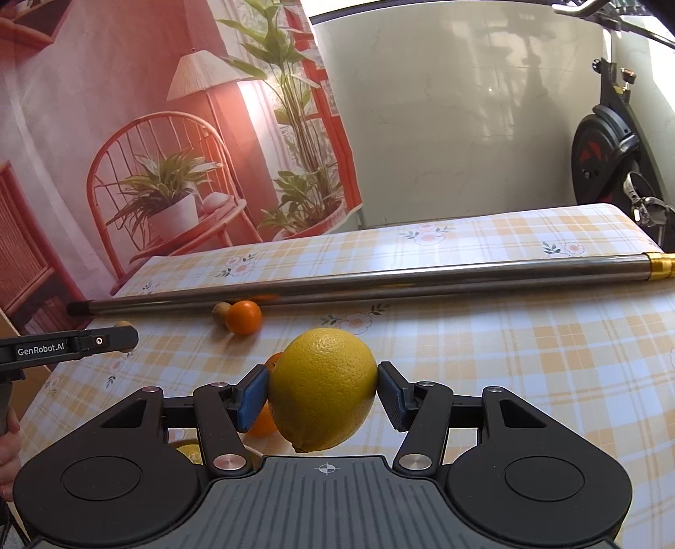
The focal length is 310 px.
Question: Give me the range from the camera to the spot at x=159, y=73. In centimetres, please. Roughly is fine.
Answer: 59 cm

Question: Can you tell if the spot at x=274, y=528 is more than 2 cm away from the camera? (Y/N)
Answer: Y

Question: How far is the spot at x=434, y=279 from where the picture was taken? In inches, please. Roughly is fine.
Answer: 11 in

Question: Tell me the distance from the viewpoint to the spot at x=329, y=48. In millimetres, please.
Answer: 1036 mm

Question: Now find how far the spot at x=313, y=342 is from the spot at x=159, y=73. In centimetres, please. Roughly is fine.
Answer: 84 cm

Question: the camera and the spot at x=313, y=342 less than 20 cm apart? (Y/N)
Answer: Y

